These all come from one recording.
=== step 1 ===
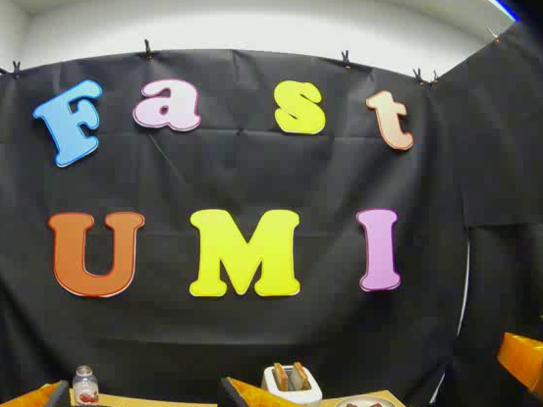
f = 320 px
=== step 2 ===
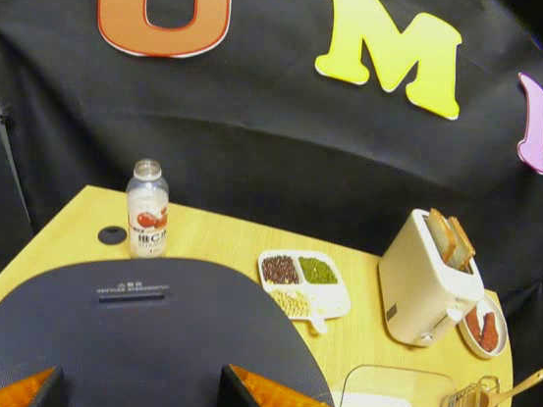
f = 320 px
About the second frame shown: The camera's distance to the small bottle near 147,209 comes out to 38.3 cm.
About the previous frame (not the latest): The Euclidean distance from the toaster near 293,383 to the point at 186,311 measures 39.5 cm.
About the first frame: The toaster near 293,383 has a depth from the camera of 59.7 cm.
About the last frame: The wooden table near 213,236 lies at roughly 54.8 cm from the camera.
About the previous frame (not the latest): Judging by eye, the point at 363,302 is 93.4 cm from the camera.
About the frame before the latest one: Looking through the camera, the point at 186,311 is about 81.8 cm away.
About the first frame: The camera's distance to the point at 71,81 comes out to 92.1 cm.
